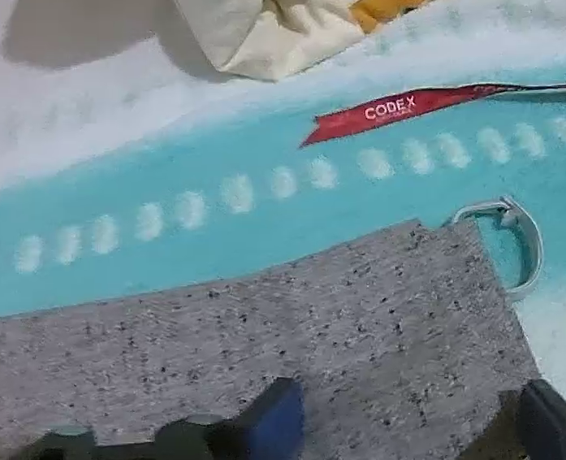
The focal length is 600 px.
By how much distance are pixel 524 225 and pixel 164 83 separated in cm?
18.8

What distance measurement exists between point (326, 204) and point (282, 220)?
0.69 inches

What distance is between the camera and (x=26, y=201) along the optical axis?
0.263m

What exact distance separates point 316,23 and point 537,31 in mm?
105

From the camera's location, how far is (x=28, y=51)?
34.0 cm

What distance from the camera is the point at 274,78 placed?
279 millimetres

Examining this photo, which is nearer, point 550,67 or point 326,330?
point 326,330

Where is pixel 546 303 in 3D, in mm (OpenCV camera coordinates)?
(82, 23, 176)

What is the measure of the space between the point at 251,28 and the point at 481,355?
18.1 centimetres

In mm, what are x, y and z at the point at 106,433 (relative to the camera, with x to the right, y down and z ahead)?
(-57, 61, 176)

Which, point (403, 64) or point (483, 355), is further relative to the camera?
point (403, 64)

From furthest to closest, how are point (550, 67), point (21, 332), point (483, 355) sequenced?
point (550, 67), point (21, 332), point (483, 355)

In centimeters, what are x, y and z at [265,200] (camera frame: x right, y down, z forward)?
(-0.7, -1.1, 23.7)

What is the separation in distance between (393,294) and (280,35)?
5.87 inches

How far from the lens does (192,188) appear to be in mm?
248

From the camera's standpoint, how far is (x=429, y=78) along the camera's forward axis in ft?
0.831

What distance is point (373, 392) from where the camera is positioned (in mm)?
159

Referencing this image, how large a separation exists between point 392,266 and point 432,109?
86mm

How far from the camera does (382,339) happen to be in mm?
169

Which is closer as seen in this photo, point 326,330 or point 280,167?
point 326,330

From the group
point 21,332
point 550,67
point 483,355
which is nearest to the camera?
point 483,355

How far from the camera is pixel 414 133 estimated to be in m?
0.235

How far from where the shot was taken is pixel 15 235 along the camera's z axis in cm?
25.2
